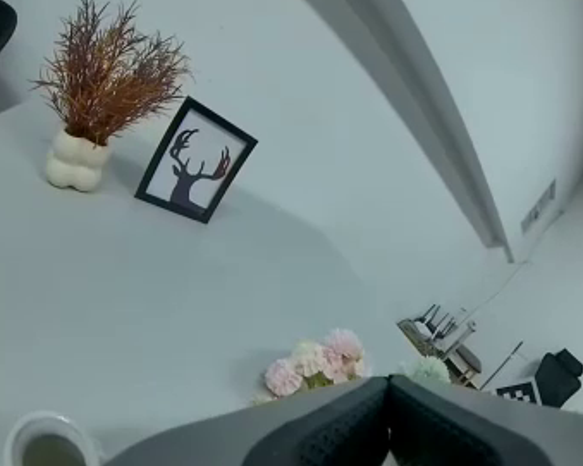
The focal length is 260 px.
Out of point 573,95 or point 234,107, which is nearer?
point 234,107

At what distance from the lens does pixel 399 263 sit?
4.901ft

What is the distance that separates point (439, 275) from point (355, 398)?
6.836 ft

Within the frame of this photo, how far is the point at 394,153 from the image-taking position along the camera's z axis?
1030mm

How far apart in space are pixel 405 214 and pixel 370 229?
0.22 metres

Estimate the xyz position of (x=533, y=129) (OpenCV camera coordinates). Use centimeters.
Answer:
(133.3, -66.5, 101.9)

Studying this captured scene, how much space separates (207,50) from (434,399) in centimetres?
82.8

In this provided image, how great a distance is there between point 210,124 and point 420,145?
3.059 feet

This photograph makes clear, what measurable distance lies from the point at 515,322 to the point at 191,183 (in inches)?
117.83

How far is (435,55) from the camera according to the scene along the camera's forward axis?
25.88 inches

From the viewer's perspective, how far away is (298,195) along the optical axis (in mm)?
986

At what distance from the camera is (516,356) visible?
5.777 feet

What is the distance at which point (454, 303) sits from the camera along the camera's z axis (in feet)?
7.46

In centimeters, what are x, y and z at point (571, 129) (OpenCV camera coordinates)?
(202.7, -89.9, 115.7)

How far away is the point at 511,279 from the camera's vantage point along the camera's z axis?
2082mm

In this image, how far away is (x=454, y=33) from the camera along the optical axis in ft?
2.04

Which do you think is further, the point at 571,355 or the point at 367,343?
the point at 571,355

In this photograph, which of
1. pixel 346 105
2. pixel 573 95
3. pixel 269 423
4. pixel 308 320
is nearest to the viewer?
pixel 269 423

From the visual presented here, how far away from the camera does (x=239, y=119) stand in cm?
77.1

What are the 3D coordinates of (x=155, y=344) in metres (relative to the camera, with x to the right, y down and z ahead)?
(-0.154, 0.115, 0.274)

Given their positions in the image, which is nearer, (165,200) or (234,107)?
(165,200)

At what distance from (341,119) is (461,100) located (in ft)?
1.53

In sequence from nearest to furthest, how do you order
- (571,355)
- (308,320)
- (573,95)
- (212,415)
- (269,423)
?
(269,423) < (212,415) < (308,320) < (573,95) < (571,355)
